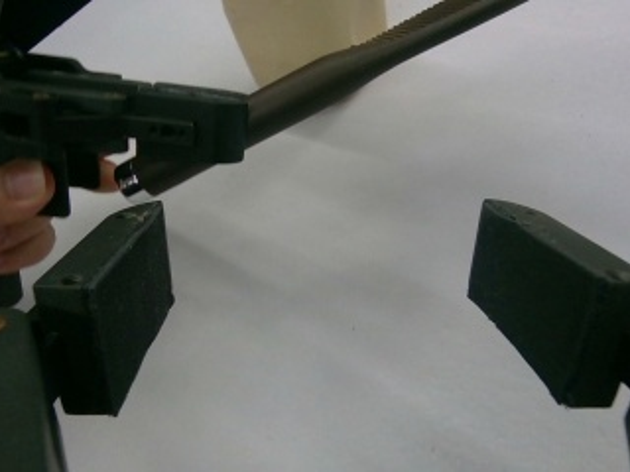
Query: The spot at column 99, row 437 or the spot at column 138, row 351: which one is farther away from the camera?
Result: the spot at column 99, row 437
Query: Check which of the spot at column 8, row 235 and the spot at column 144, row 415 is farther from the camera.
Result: the spot at column 144, row 415
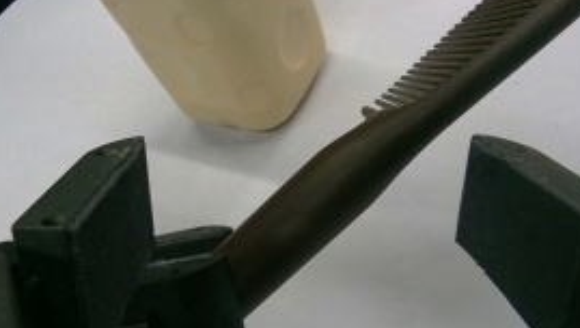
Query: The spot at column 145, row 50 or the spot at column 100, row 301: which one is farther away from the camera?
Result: the spot at column 145, row 50
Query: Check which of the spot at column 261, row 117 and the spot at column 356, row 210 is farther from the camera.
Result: the spot at column 261, row 117
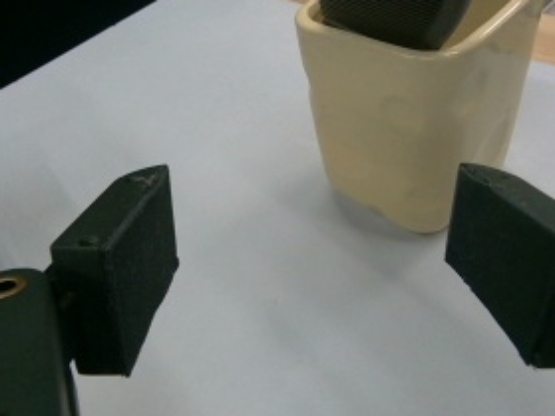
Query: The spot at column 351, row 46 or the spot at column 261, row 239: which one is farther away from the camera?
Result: the spot at column 261, row 239
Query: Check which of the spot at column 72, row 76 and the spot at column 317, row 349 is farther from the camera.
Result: the spot at column 72, row 76
